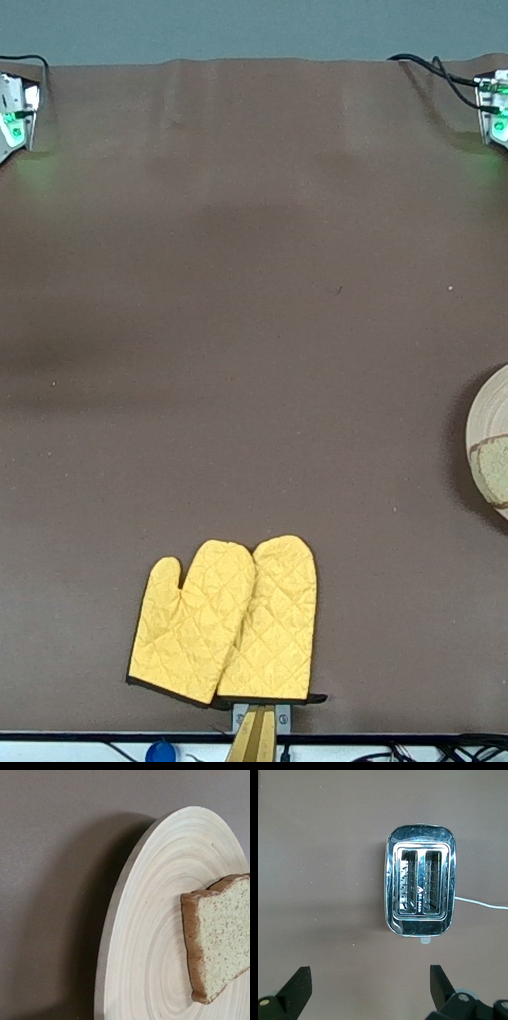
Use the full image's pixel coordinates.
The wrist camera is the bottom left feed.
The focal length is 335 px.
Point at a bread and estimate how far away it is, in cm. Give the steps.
Pixel: (228, 935)
Edges: (222, 878), (236, 977)
Apparent span = √((236 − 222)² + (977 − 878)²) = 100 px
Actual span ≈ 11.3 cm
Distance from the camera = focal length × actual span ÷ apparent span = 335 × 11.3 ÷ 100 = 37.9 cm
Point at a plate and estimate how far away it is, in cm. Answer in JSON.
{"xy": [149, 1004], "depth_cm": 28.8}
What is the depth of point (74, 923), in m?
0.24
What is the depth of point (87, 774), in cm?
23.9
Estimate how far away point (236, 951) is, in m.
0.37
